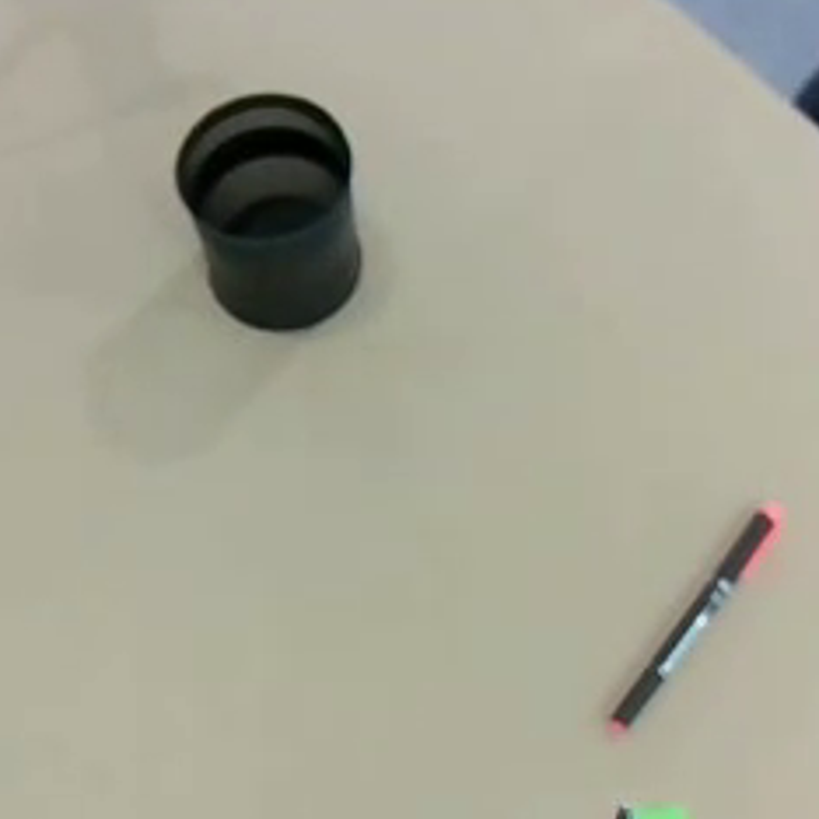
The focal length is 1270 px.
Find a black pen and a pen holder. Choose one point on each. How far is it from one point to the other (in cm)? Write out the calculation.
Black pen: at (757, 537), depth ~ 58.3 cm
Pen holder: at (260, 159), depth ~ 61.9 cm
Difference in the image plane ~ 30.5 cm
Depth difference = 61.9 - 58.3 = 3.6 cm
Straight-line distance = sqrt(difference in the image plane**2 + depth difference**2) = sqrt(30.5**2 + 3.6**2) = 30.7 cm
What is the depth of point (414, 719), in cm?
58.8
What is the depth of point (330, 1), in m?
0.716
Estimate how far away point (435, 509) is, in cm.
61.7
